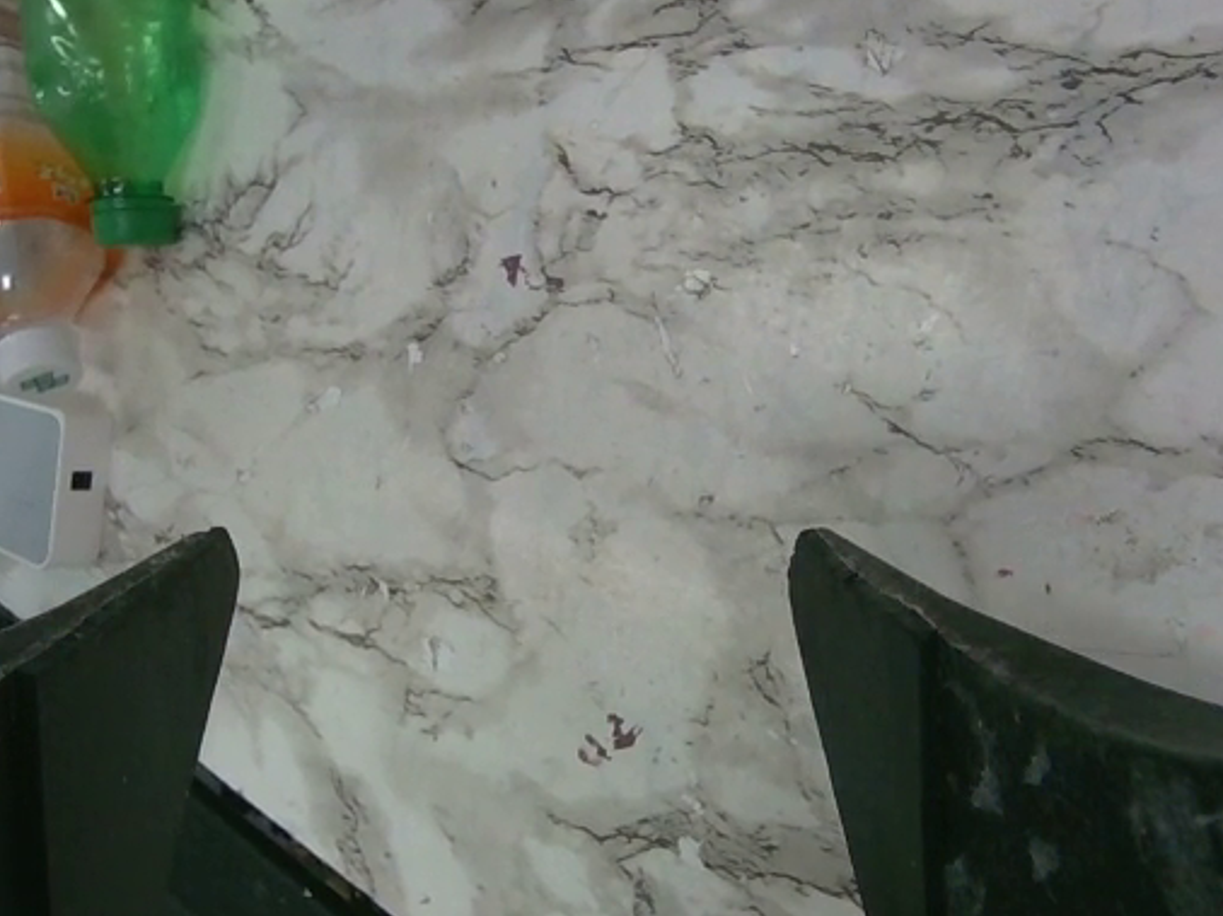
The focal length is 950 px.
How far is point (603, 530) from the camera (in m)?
0.26
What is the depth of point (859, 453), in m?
0.22
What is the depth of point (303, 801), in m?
0.33
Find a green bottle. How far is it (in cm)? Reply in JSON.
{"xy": [112, 47], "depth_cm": 34.8}
